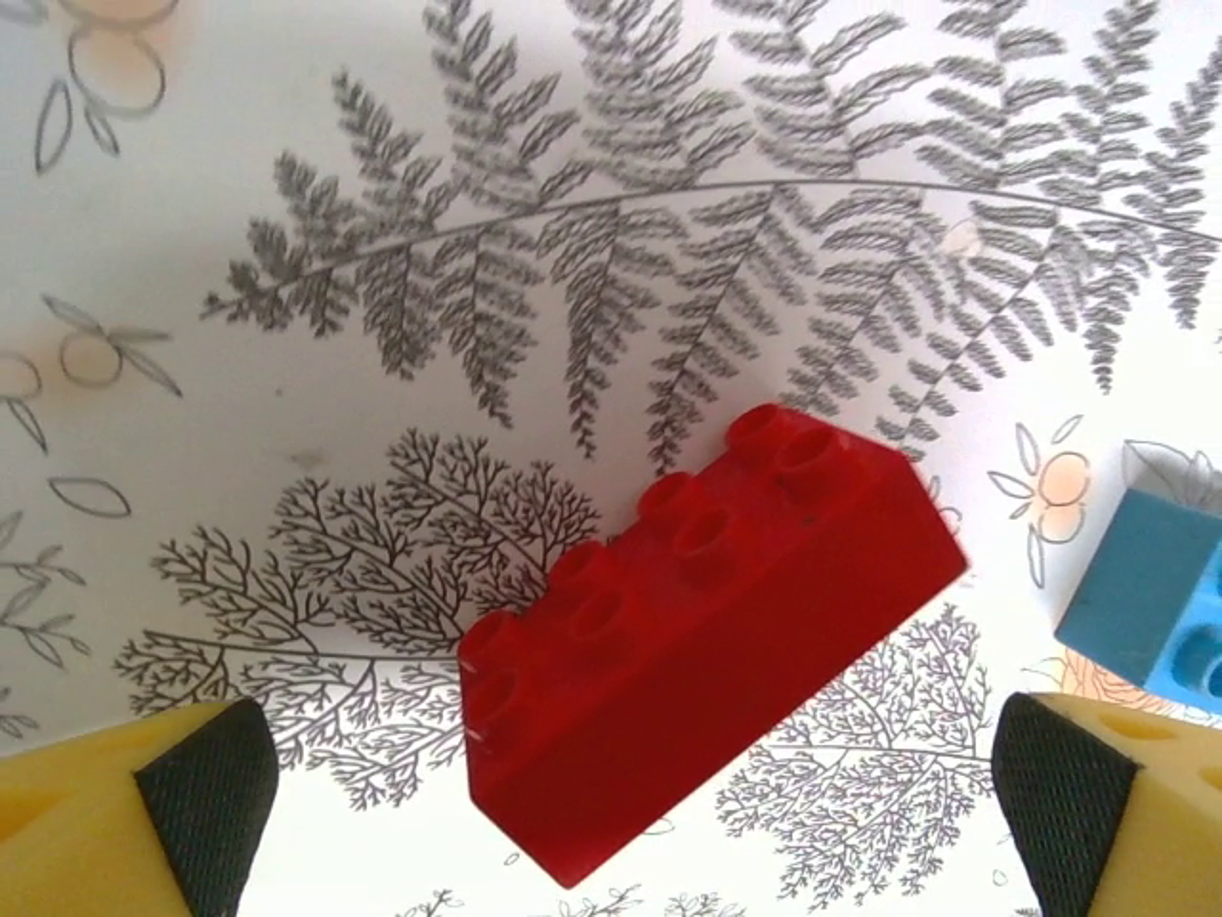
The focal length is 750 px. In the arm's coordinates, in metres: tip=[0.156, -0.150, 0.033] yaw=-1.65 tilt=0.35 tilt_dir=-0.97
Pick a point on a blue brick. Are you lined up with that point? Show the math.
Blue brick: pixel (1158, 602)
Where the gripper would land: (631, 732)
Error right in the image ≈ 0.096 m
Error up in the image ≈ 0.001 m
Image right, in the arm's axes = (cos(yaw), sin(yaw)) = (cos(-1.65), sin(-1.65)) = (-0.079, -0.997)
Image up, in the arm's axes = (-sin(yaw), cos(yaw)) = (0.997, -0.079)
Move = error right * image right + error up * image up = 0.096 * (-0.079, -0.997) + 0.001 * (0.997, -0.079) = (-0.007, -0.096) m
New position = tip + move = (0.156, -0.150) + (-0.007, -0.096) = (0.149, -0.246) m
Distance to move = sqrt((-0.007)^2 + (-0.096)^2) = 0.096 m
Lined up (within 0.02 m)? 0.096 >= 0.02, so no
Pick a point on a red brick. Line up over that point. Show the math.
Red brick: pixel (716, 639)
Where the gripper would land: (631, 732)
Error right in the image ≈ 0.010 m
Error up in the image ≈ 0.013 m
Image right, in the arm's axes = (cos(yaw), sin(yaw)) = (cos(-1.65), sin(-1.65)) = (-0.079, -0.997)
Image up, in the arm's axes = (-sin(yaw), cos(yaw)) = (0.997, -0.079)
Move = error right * image right + error up * image up = 0.010 * (-0.079, -0.997) + 0.013 * (0.997, -0.079) = (0.012, -0.011) m
New position = tip + move = (0.156, -0.150) + (0.012, -0.011) = (0.168, -0.161) m
Distance to move = sqrt(0.012^2 + (-0.011)^2) = 0.016 m
Already lined up (within 0.02 m)? 0.016 < 0.02, so yes
